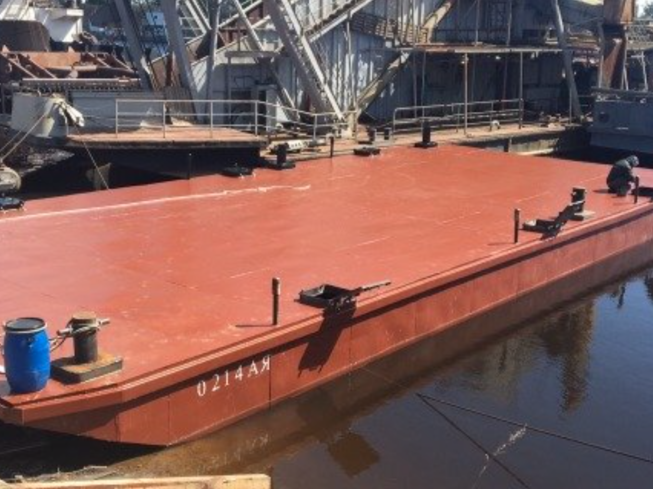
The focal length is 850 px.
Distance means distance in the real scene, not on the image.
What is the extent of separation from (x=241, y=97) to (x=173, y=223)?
32.1 feet

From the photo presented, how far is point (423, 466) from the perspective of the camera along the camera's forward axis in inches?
327

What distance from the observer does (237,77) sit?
21464 mm

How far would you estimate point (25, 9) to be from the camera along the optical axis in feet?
131

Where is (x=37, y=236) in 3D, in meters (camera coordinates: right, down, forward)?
(-3.96, -0.11, 11.43)

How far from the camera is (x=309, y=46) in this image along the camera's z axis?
20.5 meters

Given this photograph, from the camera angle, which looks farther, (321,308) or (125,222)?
(125,222)

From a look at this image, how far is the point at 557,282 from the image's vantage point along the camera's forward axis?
14.0m

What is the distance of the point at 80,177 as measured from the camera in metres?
20.2

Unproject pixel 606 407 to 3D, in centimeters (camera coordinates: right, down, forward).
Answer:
(324, 190, 996)

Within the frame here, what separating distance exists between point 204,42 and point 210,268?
41.1 ft

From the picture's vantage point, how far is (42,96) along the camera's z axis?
1752 cm

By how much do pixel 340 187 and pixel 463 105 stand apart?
1339cm

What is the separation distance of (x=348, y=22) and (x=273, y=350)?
16.9m

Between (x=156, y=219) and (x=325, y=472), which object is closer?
(x=325, y=472)

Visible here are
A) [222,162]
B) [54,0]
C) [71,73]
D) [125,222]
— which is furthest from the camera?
[54,0]

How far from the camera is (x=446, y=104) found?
25.2 m

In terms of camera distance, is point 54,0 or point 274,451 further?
point 54,0

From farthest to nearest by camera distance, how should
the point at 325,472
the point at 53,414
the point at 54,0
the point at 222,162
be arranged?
the point at 54,0
the point at 222,162
the point at 325,472
the point at 53,414

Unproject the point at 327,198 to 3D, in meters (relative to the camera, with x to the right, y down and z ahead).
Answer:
(0.02, -0.80, 14.81)

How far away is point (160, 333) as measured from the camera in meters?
8.20

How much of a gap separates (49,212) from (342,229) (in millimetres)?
4526

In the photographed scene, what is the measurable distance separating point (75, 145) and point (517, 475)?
11.4 m
